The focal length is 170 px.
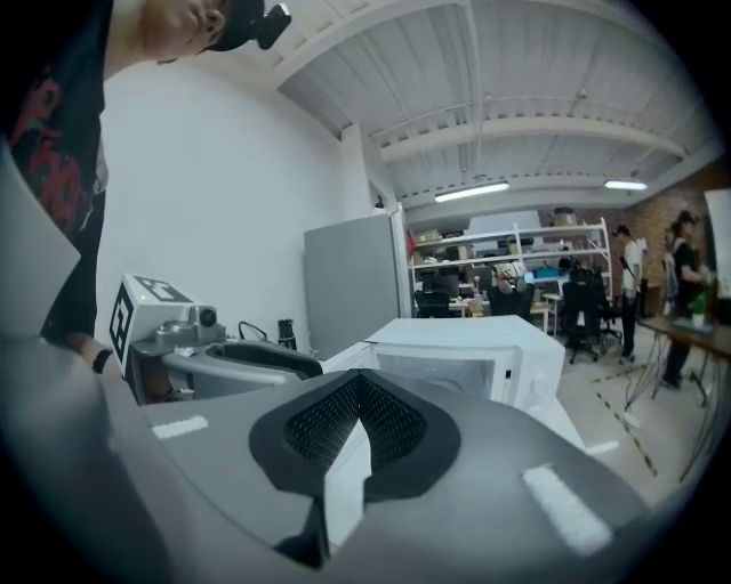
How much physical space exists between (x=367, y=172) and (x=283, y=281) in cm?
131.8

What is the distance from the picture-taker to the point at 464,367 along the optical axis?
52.9 centimetres

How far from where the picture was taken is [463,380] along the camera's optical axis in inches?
19.34

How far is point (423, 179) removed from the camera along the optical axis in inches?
106.88

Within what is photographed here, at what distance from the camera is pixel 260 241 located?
818 millimetres

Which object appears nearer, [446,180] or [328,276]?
[328,276]

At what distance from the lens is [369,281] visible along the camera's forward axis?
81.7cm

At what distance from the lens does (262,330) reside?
78.3cm

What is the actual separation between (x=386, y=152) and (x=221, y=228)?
7.133 ft

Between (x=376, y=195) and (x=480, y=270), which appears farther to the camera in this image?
(x=480, y=270)

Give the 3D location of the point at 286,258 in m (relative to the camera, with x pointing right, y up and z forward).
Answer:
(-0.447, 0.168, 0.958)

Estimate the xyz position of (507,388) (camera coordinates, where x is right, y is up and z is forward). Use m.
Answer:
(0.324, -0.227, 0.283)

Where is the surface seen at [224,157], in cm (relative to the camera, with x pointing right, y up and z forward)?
(-69.9, 65.5, 60.9)

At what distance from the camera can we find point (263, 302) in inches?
31.86

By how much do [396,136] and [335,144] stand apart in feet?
2.718

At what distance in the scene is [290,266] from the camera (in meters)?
0.981

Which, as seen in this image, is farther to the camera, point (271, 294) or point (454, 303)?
point (454, 303)

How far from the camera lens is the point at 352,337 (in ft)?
2.783

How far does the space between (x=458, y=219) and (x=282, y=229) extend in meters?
3.921

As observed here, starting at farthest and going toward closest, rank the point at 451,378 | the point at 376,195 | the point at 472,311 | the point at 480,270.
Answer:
1. the point at 480,270
2. the point at 472,311
3. the point at 376,195
4. the point at 451,378

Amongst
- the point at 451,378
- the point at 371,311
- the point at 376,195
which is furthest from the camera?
the point at 376,195

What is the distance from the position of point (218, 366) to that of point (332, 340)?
825mm

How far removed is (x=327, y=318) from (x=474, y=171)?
3.349m
